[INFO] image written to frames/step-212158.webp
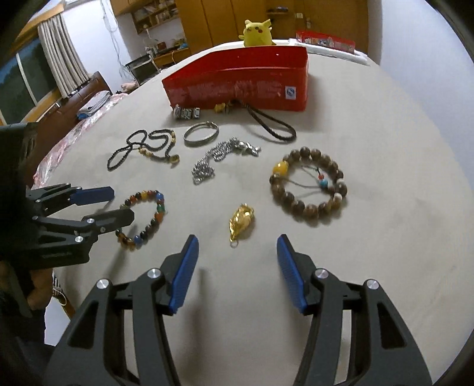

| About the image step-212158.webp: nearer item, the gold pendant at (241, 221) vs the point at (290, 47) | the gold pendant at (241, 221) |
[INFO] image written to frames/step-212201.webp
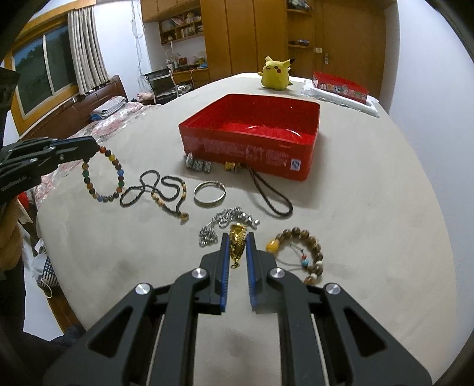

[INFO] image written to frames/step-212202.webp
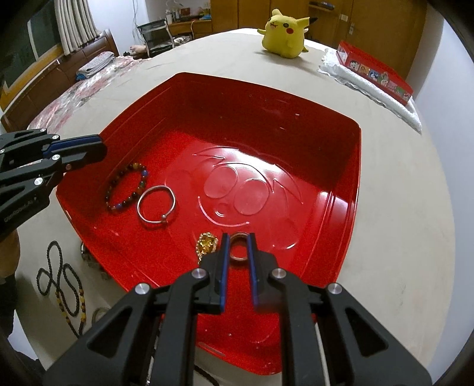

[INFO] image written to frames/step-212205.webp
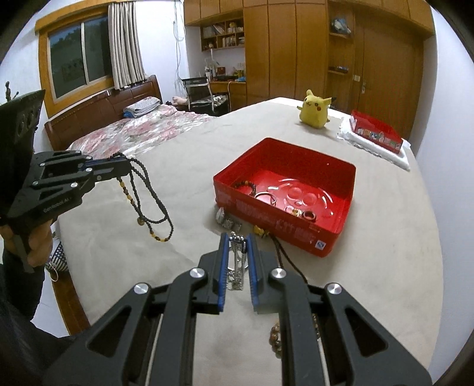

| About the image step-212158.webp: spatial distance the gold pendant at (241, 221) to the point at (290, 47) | 41.9 cm |
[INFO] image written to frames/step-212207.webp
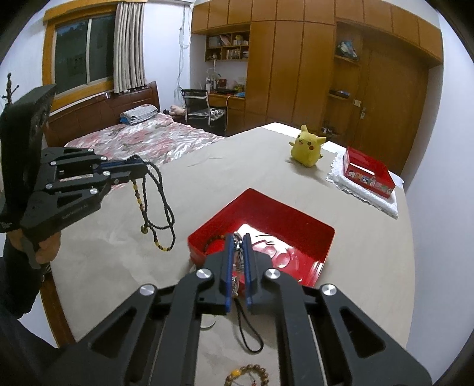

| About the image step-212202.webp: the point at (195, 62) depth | 37.9 cm |
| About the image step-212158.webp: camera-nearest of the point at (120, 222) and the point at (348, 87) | the point at (120, 222) |
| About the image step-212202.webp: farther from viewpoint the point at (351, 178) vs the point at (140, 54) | the point at (140, 54) |
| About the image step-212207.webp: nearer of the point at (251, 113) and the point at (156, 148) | the point at (156, 148) |
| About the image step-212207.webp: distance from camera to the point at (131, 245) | 38.0 cm |
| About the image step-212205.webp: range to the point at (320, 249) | 26.5 cm |
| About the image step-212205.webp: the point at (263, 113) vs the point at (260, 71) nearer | the point at (263, 113) |
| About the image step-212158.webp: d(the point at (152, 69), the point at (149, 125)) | 246.4 cm |
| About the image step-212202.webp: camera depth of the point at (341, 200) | 14.4 cm |
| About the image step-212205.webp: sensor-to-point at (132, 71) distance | 177.0 cm |
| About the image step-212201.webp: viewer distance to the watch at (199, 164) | 31.5 cm |
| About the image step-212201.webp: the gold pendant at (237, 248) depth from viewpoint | 11.7 cm |
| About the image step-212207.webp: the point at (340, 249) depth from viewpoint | 41.1 cm |
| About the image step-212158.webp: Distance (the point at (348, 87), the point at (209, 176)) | 35.6 cm |
